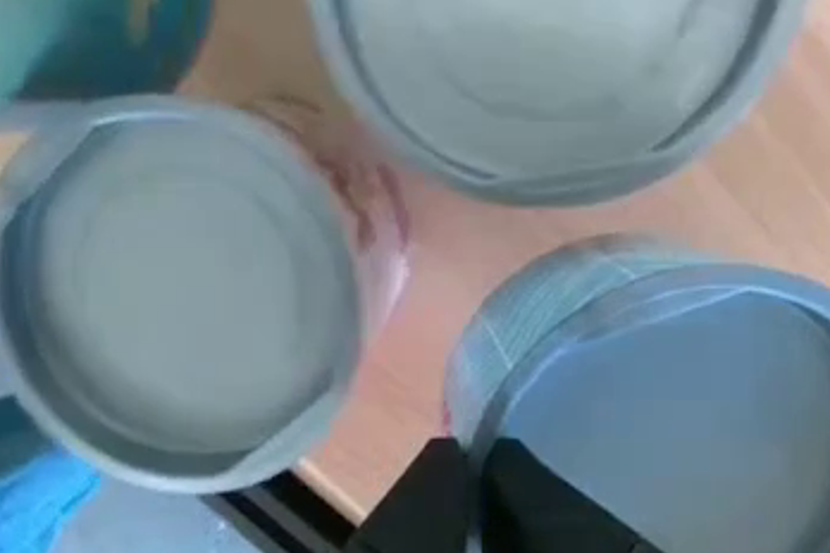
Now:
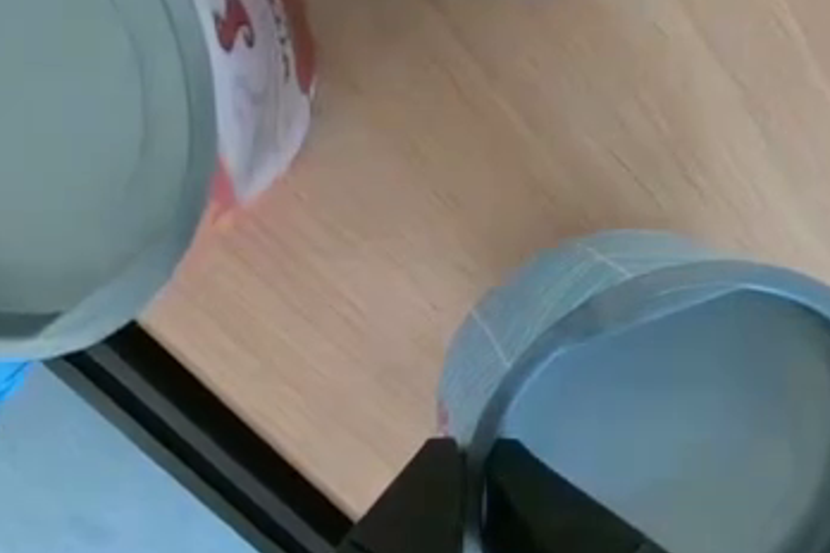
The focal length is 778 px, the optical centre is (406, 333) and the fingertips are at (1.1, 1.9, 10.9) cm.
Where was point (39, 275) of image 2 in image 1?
[229, 423]
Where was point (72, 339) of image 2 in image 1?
[258, 472]
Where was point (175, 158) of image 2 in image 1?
[327, 332]
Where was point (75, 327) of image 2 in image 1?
[260, 462]
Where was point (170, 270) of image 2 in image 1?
[332, 416]
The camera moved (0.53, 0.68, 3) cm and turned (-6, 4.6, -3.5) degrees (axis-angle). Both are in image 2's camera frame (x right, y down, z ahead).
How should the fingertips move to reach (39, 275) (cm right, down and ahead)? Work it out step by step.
Same point in image 1: (229, 423)
Lens distortion: small
Corrected for the turn = (229, 423) rotated by (6, -4.6, 3.5) degrees = (160, 329)
Disparity in x = 160 − 39 = 121 px
Pixels from centre = 160 − 406 = -246 px
Depth = (focal length × move right − pixels from centre × move ahead) / disparity = (778 × 0.53 − (-246) × 3) / 121 = (412.34 − (-738)) / 121 = 1150.34 / 121 = 9.5 cm
Right of the camera = (x − centre x) × depth / focal length = (39 − 406) × 9.5 / 778 = -4.5 cm
Down from the camera = (y − centre y) × depth / focal length = (275 − 333) × 9.5 / 778 = -0.7 cm
Offset = (right, down, depth) − fingertips = (-4.5, -0.7, 9.5) − (1.1, 1.9, 10.9) = (-5.6, -2.6, -1.4) cm
Is that point where the fingertips would close? no
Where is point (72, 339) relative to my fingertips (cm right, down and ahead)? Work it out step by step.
Same point in image 1: (258, 472)
Lens distortion: small
Corrected for the turn = (258, 472) rotated by (6, -4.6, 3.5) degrees = (189, 380)
Disparity in x = 189 − 72 = 117 px
Pixels from centre = 189 − 406 = -217 px
Depth = (focal length × move right − pixels from centre × move ahead) / disparity = (778 × 0.53 − (-217) × 3) / 117 = (412.34 − (-651)) / 117 = 1063.34 / 117 = 9.1 cm
Right of the camera = (x − centre x) × depth / focal length = (72 − 406) × 9.1 / 778 = -3.9 cm
Down from the camera = (y − centre y) × depth / focal length = (339 − 333) × 9.1 / 778 = 0.1 cm
Offset = (right, down, depth) − fingertips = (-3.9, 0.1, 9.1) − (1.1, 1.9, 10.9) = (-5.0, -1.8, -1.8) cm
Is that point where the fingertips would close? no
